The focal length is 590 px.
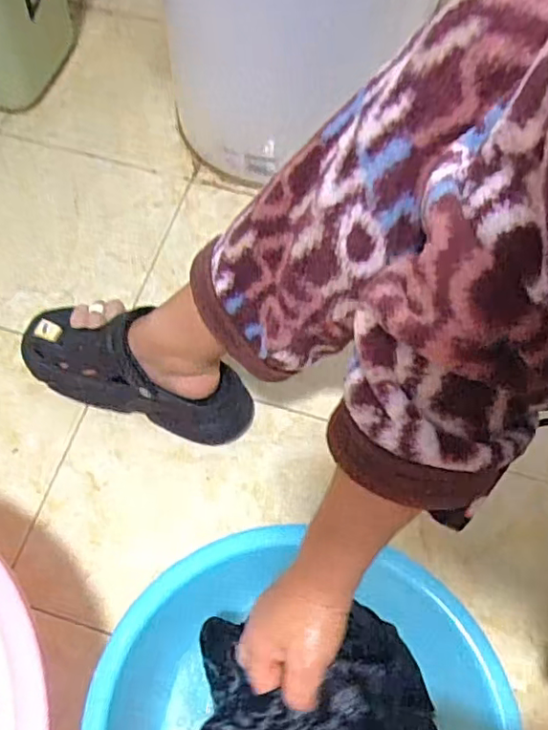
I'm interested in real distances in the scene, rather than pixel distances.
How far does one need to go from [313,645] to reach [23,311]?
60.5 cm

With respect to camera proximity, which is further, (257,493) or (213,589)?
(257,493)

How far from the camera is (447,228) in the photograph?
28.9 centimetres

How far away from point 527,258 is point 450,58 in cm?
13.9

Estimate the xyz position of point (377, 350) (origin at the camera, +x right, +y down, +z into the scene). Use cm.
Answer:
(5.4, -0.4, 32.7)

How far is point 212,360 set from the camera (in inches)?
25.12

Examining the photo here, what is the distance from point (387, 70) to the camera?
39.6cm

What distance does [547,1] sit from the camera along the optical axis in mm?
329

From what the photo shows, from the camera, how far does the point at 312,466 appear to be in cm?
68.9

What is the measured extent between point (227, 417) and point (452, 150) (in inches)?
17.15

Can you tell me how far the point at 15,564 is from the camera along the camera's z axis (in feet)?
1.965

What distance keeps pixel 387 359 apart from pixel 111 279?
0.585 metres

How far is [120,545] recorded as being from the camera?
626 millimetres

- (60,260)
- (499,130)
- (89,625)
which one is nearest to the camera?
(499,130)

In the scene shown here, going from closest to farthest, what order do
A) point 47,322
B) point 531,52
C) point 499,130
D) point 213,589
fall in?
1. point 499,130
2. point 531,52
3. point 213,589
4. point 47,322

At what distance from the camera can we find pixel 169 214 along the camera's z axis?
88.6cm

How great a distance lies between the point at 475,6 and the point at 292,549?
40.4 centimetres

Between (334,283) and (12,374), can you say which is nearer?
(334,283)

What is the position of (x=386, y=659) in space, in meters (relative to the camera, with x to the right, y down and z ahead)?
(0.099, 0.261, 0.485)

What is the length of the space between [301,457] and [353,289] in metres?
0.298

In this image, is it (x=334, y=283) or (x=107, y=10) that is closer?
(x=334, y=283)

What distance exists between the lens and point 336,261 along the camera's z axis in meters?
0.446

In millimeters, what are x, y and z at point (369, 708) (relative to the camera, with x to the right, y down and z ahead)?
(68, 244, 384)
